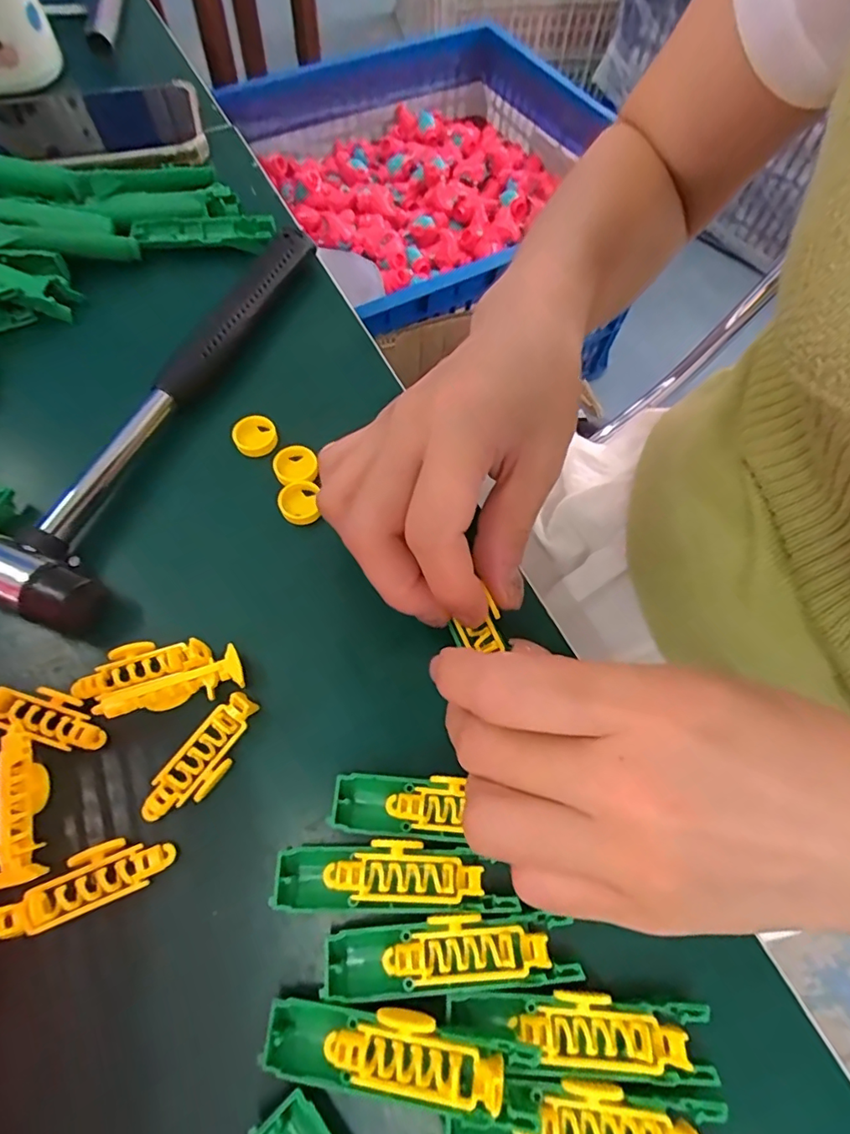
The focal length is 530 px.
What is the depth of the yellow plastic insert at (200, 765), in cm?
18.5
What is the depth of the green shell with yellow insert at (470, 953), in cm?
16.4
